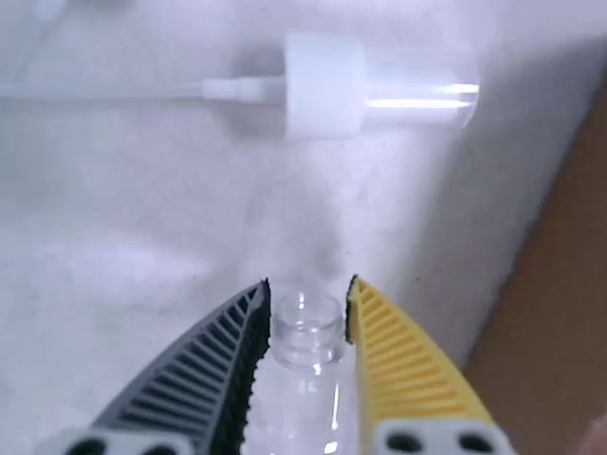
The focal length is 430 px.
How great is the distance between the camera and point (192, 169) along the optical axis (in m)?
0.124

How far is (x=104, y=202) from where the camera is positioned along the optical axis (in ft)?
0.421

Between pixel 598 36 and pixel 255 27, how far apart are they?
8.9 centimetres

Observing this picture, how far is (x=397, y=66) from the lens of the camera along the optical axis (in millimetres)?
111

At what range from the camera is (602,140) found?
112 mm

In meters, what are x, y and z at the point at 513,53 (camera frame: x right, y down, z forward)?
(0.055, -0.047, 0.113)

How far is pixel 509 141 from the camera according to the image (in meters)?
0.122

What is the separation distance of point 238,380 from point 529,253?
9.6 centimetres

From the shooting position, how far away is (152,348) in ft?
0.502

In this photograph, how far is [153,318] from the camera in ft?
0.480

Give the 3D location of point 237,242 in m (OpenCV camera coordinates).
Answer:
(-0.021, 0.003, 0.134)

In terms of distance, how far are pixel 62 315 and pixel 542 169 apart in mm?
160

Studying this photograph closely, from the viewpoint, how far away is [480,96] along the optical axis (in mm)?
117

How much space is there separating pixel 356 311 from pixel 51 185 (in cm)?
9.5

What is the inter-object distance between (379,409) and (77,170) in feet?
0.341

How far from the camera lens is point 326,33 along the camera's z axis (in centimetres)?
11.2

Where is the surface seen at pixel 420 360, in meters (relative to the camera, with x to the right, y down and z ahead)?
(0.027, 0.030, 0.099)

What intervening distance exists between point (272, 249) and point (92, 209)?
55mm
